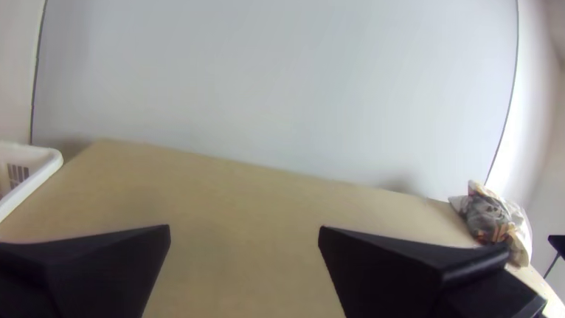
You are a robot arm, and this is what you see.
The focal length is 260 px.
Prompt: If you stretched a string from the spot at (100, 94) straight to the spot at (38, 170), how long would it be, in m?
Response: 0.383 m.

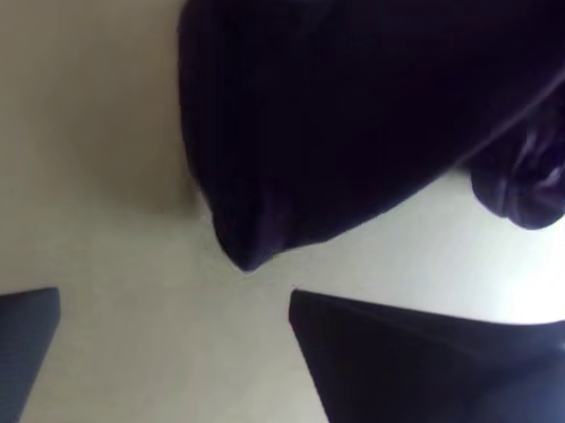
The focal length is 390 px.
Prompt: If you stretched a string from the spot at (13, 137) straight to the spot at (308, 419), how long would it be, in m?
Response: 0.257 m.

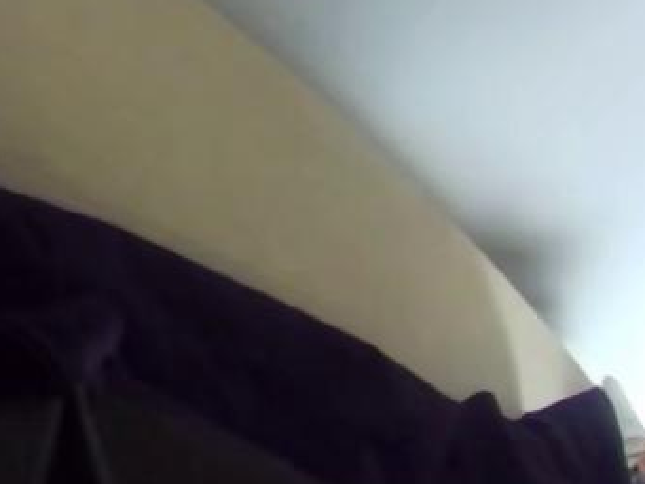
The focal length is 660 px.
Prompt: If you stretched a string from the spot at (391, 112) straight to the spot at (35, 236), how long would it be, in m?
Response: 0.436 m.

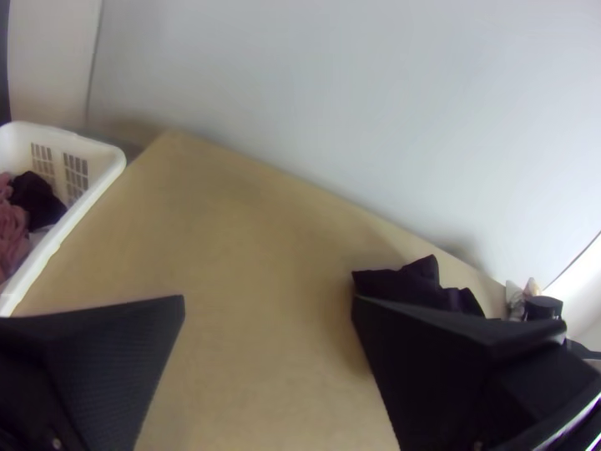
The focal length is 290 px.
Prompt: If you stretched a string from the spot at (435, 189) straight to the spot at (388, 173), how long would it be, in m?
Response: 0.147 m.

